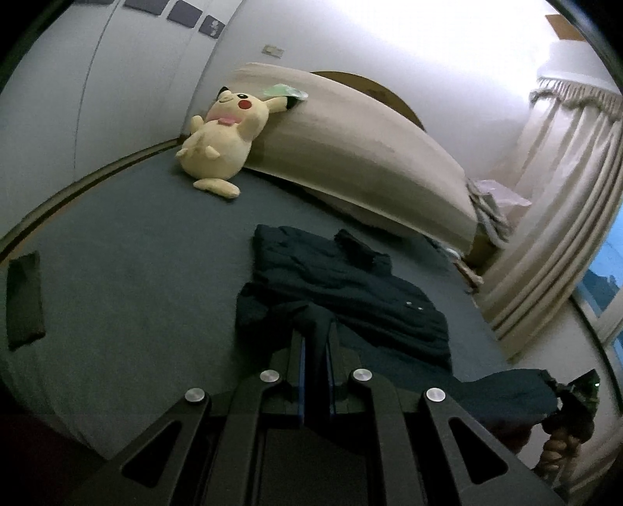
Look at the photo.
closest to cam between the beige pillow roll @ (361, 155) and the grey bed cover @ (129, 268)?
The grey bed cover
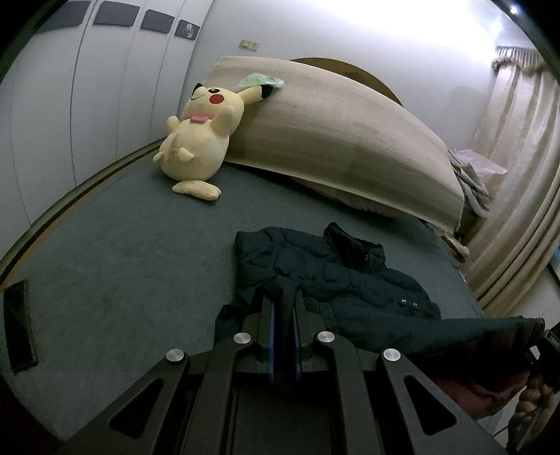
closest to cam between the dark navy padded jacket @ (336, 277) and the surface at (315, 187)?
The dark navy padded jacket @ (336, 277)
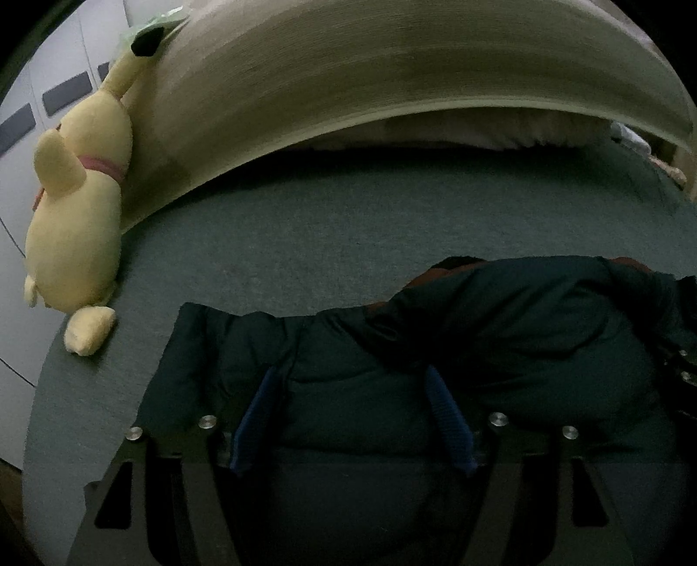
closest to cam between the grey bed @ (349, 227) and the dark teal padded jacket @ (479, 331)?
The dark teal padded jacket
